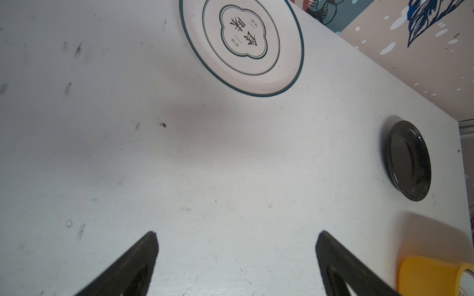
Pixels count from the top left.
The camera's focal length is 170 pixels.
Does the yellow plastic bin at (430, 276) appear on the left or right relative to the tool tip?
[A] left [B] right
[B]
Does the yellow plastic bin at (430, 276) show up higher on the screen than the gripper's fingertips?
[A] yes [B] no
[B]
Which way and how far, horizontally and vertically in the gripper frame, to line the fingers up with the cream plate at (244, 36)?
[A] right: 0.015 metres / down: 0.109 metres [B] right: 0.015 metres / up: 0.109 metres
[B]
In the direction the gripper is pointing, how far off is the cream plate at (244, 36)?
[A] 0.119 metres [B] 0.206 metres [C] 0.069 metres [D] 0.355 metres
[B]
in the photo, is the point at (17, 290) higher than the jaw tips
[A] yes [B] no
[B]
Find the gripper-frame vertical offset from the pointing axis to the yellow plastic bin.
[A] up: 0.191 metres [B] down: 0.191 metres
[B]
